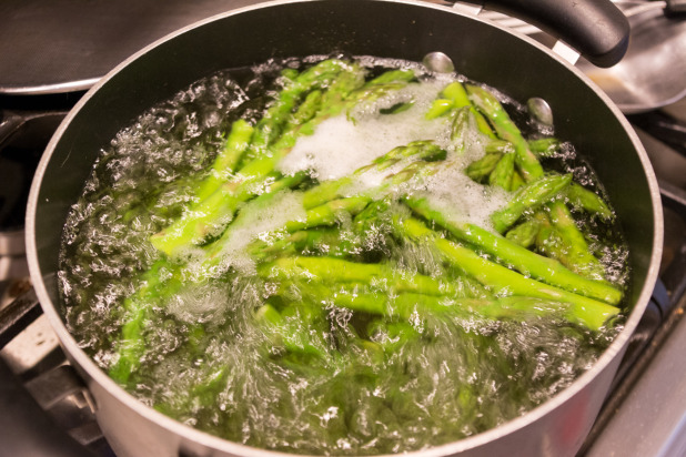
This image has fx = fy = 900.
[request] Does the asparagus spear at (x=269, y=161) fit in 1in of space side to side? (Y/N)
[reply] Y.
